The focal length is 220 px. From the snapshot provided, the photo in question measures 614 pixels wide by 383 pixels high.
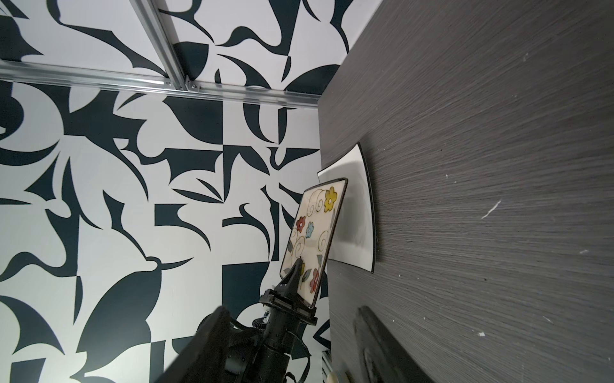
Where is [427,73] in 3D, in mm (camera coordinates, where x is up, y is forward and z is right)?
(144, 272, 171)

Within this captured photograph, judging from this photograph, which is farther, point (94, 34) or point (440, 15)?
point (94, 34)

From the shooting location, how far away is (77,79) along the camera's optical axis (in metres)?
0.554

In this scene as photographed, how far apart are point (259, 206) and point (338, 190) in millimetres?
309

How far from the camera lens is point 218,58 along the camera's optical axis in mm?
532

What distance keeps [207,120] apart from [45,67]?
383mm

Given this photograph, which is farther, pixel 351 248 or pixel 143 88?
pixel 143 88

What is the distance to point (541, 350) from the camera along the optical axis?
170 millimetres

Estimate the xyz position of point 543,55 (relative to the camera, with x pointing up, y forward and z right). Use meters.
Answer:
(0.102, 0.169, 0.196)

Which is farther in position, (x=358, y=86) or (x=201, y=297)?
(x=201, y=297)

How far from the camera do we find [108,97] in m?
0.582

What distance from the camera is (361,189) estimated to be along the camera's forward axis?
15.53 inches

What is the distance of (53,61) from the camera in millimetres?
519

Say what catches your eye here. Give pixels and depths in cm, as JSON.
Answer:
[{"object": "white square plate", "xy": [360, 213], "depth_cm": 40.6}]

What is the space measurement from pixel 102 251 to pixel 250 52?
23.26 inches

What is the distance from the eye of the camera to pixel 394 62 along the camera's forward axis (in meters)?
0.330

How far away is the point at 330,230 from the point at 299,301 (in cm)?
13.5

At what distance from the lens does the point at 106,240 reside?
0.543m
